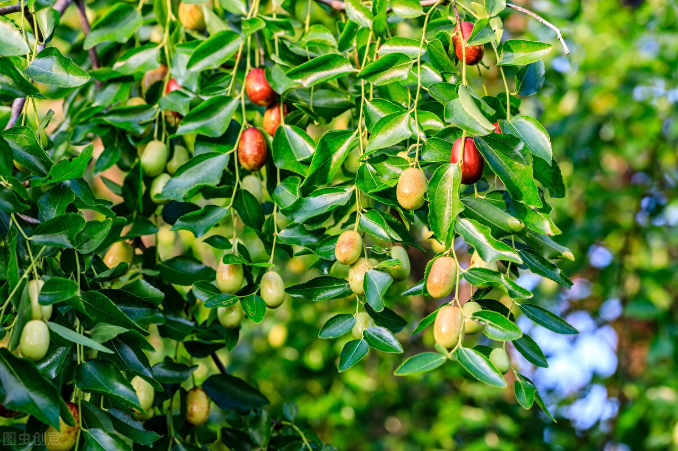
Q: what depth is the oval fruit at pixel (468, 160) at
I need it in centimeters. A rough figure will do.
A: Around 59 centimeters.
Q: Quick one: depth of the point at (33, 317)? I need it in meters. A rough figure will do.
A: The camera is 0.54 meters from the point at (33, 317).
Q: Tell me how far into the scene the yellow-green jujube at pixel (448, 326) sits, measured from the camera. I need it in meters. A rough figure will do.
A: Close to 0.53 meters.
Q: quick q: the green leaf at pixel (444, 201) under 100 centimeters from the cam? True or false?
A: true
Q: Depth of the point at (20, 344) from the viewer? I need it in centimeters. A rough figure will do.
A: Around 54 centimeters.
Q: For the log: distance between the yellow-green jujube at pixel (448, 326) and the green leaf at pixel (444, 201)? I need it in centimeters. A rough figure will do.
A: I get 7 centimeters.
